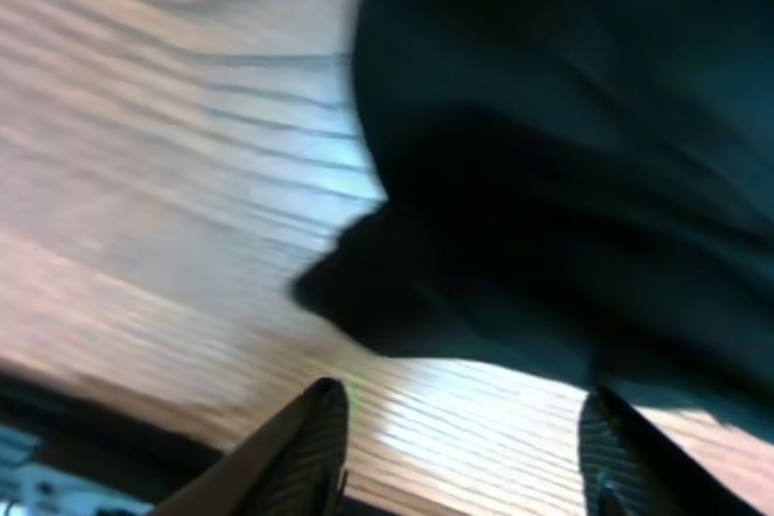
Is the black fabric located at column 685, row 134 located on the left relative to the gripper in this image? True or false?
Answer:
false
Is the gripper going to be short of the black fabric located at column 685, row 134 even after moving 18 mm in the direction it points? True or false?
Answer:
true
